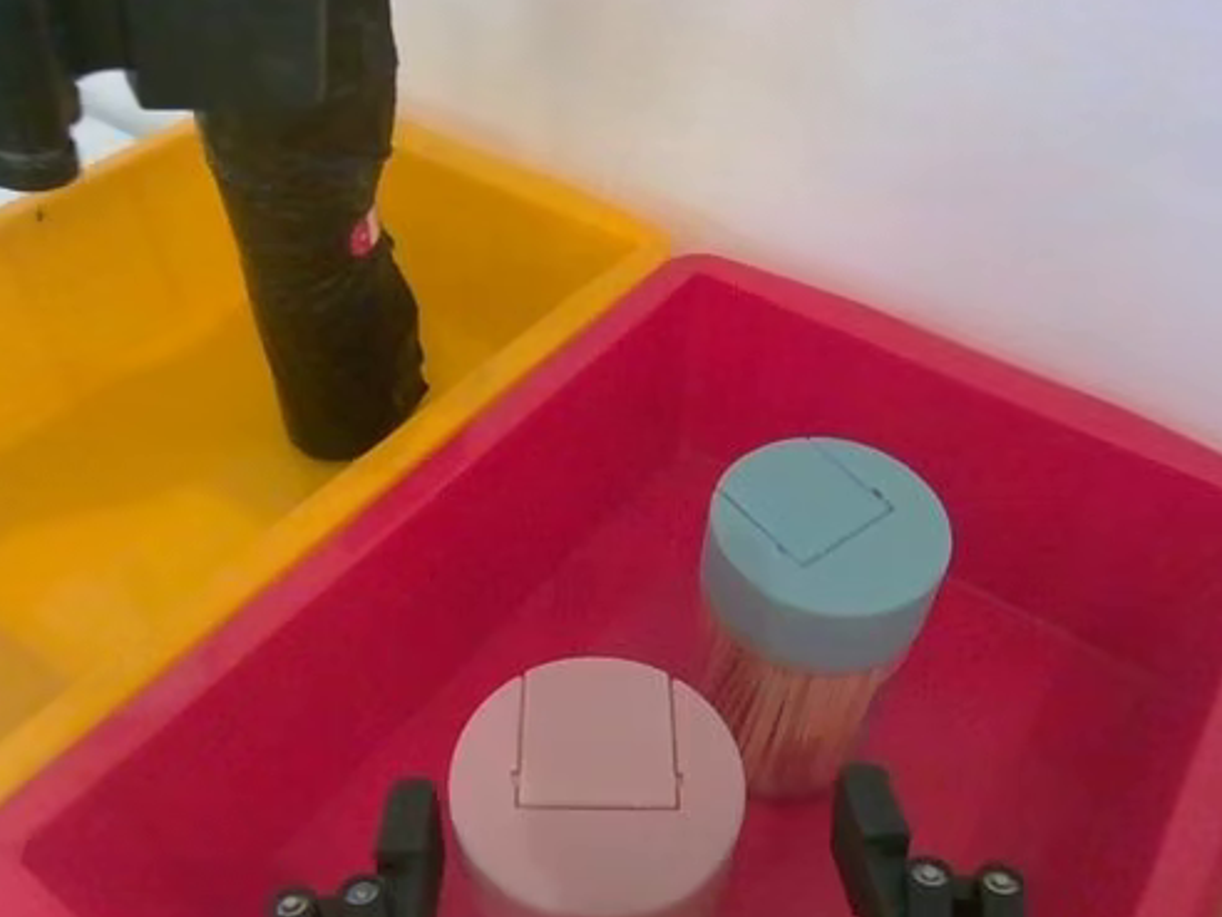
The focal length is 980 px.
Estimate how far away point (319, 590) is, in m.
0.207
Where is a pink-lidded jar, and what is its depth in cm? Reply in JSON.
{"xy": [594, 779], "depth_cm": 16.3}
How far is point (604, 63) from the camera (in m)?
0.317
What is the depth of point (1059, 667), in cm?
27.7
